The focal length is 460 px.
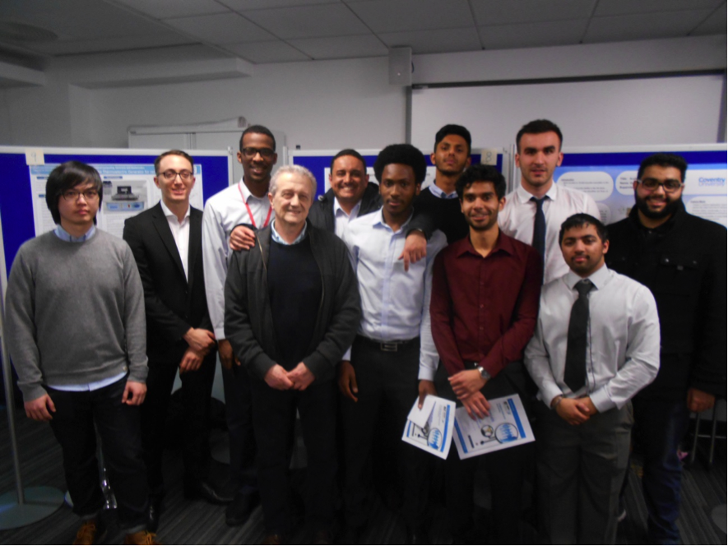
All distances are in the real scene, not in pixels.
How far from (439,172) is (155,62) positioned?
4108 mm

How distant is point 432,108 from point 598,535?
12.6 ft

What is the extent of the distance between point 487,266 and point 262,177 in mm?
1132

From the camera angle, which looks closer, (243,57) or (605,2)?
(605,2)

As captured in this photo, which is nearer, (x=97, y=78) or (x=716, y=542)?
(x=716, y=542)

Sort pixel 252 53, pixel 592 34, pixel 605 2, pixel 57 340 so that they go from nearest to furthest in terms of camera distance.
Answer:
pixel 57 340 → pixel 605 2 → pixel 592 34 → pixel 252 53

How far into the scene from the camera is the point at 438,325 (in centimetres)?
183

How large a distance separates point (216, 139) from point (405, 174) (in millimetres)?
3724

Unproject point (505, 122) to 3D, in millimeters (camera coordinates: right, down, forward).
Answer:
(1349, -1432, 4395)

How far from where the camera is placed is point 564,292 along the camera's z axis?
5.81 feet

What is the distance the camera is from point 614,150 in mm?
2400

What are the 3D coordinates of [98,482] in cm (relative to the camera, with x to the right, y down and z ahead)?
(-115, 91, 200)

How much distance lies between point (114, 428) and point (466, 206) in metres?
1.66

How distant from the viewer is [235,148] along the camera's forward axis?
4840 millimetres

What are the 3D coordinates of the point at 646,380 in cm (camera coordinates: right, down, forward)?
(102, 39, 165)

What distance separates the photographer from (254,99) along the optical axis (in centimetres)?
505

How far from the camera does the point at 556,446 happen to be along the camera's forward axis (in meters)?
1.79

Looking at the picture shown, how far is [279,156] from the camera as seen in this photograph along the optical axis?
5336 mm

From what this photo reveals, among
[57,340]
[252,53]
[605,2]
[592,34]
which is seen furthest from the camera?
[252,53]

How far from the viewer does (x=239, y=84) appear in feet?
16.6

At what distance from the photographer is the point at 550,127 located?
6.43ft

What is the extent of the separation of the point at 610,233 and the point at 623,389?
709 mm

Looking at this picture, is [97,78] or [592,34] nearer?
[592,34]
